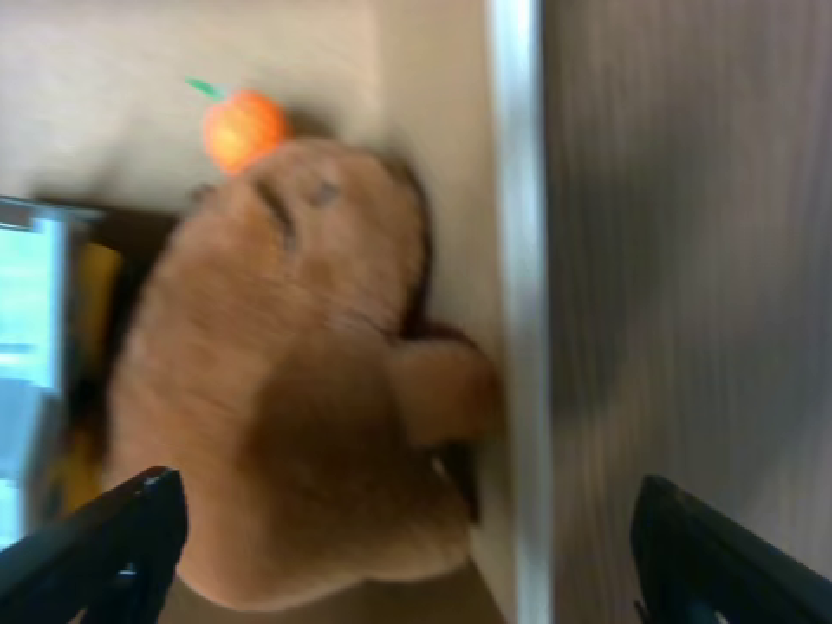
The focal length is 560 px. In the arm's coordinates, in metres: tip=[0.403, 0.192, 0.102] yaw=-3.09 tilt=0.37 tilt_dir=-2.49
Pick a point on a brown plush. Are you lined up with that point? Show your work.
Brown plush: pixel (278, 397)
Where the gripper would land: (359, 437)
Gap right in the picture ≈ -0.017 m
Gap up in the picture ≈ 0.009 m
Picture right, in the arm's axes = (cos(yaw), sin(yaw)) = (cos(-3.09), sin(-3.09)) = (-0.999, -0.052)
Picture up, in the arm's axes = (-sin(yaw), cos(yaw)) = (0.052, -0.999)
Move = gap right × picture right + gap up × picture up = -0.017 × (-0.999, -0.052) + 0.009 × (0.052, -0.999) = (0.017, -0.008) m
New position = tip + move = (0.403, 0.192) + (0.017, -0.008) = (0.420, 0.184) m
Length of the move = √(0.017² + (-0.008)²) = 0.019 m
Lined up (within 0.02 m)? 0.019 < 0.02, so yes
